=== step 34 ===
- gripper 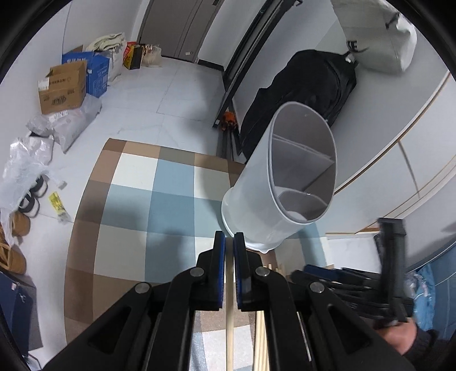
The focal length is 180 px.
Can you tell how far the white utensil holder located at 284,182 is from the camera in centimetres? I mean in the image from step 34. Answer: around 21.8 centimeters
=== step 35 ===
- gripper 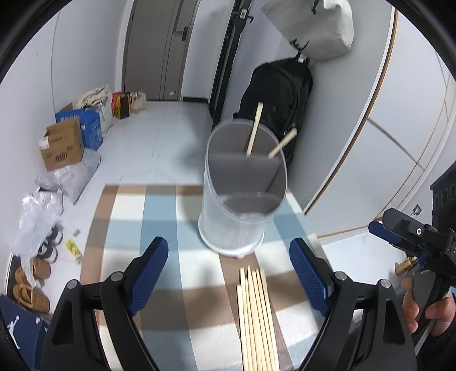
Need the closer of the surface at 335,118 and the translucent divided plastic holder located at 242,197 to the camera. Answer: the translucent divided plastic holder located at 242,197
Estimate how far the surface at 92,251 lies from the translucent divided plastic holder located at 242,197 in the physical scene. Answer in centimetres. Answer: around 24.9 centimeters
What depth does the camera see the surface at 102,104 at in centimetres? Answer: around 92.9 centimeters
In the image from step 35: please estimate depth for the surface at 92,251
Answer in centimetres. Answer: around 20.8 centimeters
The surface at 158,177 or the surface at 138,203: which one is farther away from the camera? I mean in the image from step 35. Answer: the surface at 158,177
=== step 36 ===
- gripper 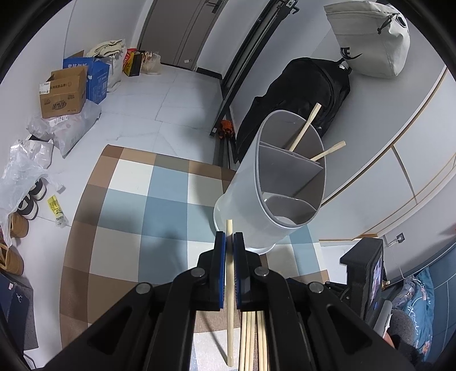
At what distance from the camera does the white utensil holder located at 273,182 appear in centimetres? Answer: around 21.8 centimeters
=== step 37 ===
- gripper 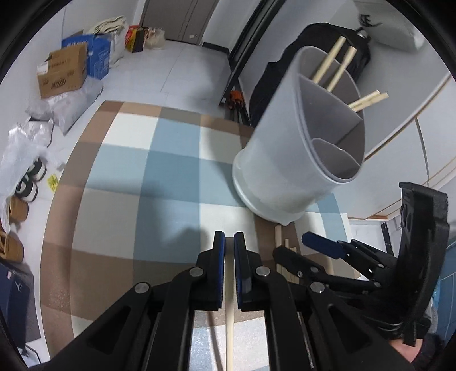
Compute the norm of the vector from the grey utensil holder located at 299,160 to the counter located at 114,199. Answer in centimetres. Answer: around 16.7 centimeters
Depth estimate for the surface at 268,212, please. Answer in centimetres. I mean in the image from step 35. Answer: around 21.8 centimeters
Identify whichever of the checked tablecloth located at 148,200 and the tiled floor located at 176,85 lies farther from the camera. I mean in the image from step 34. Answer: the tiled floor
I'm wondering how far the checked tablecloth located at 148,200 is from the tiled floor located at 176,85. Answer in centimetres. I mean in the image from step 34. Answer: around 141.5 centimeters
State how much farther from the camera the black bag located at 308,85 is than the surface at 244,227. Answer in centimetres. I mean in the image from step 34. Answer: around 13.4 centimeters
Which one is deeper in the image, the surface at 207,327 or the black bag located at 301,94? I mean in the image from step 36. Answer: the black bag located at 301,94
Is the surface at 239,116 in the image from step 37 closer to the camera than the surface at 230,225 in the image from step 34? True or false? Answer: false
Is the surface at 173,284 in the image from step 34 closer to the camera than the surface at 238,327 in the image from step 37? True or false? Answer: true
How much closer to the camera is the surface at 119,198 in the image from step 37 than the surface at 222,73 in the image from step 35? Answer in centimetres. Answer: 152.1 centimeters
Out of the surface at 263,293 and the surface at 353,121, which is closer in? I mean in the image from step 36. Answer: the surface at 263,293
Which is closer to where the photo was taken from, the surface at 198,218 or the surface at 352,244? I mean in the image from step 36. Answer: the surface at 198,218
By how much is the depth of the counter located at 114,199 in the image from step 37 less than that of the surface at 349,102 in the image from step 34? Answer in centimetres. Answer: 21.6 centimeters
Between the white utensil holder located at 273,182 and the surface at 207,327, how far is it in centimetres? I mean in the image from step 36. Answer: around 20.1 centimeters
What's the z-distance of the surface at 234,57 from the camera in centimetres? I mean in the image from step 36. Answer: around 163.7 centimeters
